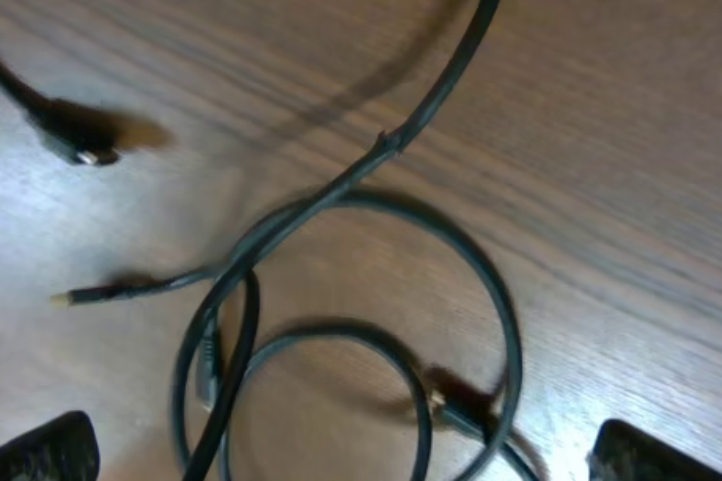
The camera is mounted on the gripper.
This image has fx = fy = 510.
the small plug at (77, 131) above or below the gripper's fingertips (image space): Above.
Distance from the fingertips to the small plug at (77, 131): 20 centimeters.
